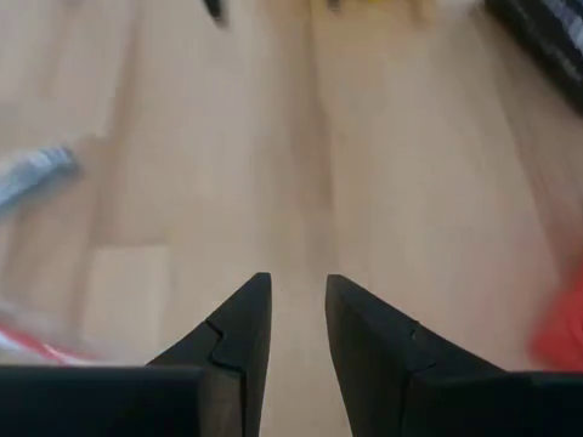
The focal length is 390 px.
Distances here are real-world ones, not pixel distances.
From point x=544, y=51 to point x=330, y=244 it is 0.19 metres.
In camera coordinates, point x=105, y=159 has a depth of 0.24 metres.
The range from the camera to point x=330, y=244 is 0.21 metres.
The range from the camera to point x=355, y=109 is 0.25 metres.
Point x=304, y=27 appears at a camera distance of 0.29 metres.
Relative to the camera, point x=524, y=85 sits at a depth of 0.26 metres.
